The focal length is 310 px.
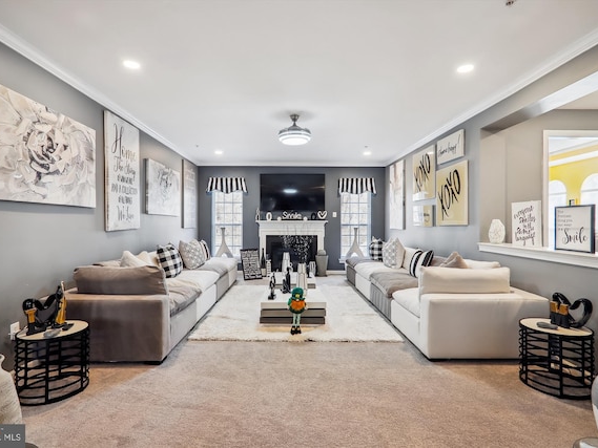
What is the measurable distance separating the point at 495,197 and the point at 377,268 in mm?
2075

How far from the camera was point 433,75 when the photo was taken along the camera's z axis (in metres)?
3.05

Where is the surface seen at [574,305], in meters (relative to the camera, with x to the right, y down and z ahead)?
(2.10, 0.63, 2.45)

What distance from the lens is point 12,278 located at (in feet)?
7.96

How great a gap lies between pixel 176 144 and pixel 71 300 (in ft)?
12.3

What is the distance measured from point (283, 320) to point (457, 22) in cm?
330

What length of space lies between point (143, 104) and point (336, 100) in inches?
92.1

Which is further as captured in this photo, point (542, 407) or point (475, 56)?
point (475, 56)

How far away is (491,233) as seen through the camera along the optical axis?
3741mm

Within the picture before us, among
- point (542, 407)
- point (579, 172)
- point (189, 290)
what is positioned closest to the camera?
point (542, 407)

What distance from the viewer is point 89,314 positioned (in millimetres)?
2650

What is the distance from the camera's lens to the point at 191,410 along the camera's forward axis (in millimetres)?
2032

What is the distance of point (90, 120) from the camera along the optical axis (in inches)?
134

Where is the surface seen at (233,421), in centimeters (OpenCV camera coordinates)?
(-41, 123, 193)

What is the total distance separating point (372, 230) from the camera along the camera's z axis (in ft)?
25.7

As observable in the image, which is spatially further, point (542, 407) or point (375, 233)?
point (375, 233)

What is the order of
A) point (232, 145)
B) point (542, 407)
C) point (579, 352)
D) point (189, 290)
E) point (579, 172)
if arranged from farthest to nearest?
point (579, 172) > point (232, 145) > point (189, 290) > point (579, 352) > point (542, 407)

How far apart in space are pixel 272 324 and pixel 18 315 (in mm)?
2410

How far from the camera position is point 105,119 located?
3.63 metres

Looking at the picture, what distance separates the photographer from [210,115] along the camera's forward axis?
4.18 metres

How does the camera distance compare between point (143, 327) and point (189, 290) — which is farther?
point (189, 290)

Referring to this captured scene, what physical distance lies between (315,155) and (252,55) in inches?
166

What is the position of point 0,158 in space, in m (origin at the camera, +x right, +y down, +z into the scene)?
(-2.24, -0.49, 2.27)
